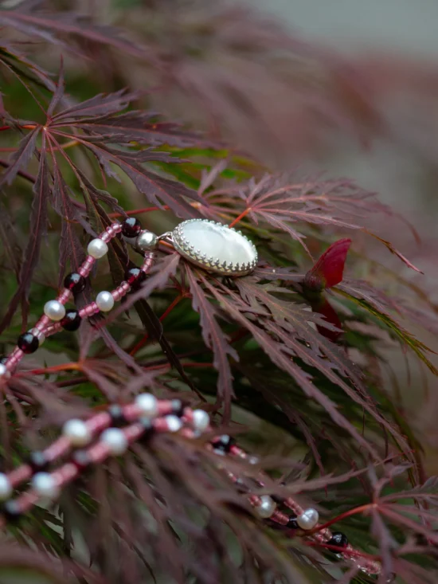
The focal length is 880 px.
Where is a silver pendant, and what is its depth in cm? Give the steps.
Position in the image: (214, 247)
Edges: (161, 236), (256, 262)
Apparent size = sqrt((256 - 161)^2 + (262 - 236)^2) = 98 px
Real size ≈ 2.8 cm
Distance = focal length * real size / apparent size = 880 * 2.8 / 98 = 25.1 cm
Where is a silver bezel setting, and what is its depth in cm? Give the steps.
Position in the image: (211, 260)
Edges: (171, 236), (254, 268)
Apparent size = sqrt((254 - 171)^2 + (268 - 236)^2) = 89 px
Real size ≈ 2.4 cm
Distance = focal length * real size / apparent size = 880 * 2.4 / 89 = 23.7 cm
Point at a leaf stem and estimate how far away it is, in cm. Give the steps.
Position in the image: (345, 515)
Edges: (308, 532), (376, 503)
Apparent size = sqrt((376 - 308)^2 + (532 - 503)^2) = 74 px
Real size ≈ 1.9 cm
Distance = focal length * real size / apparent size = 880 * 1.9 / 74 = 22.6 cm
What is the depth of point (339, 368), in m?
0.231
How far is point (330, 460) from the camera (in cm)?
28.5
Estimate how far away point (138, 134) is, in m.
0.251
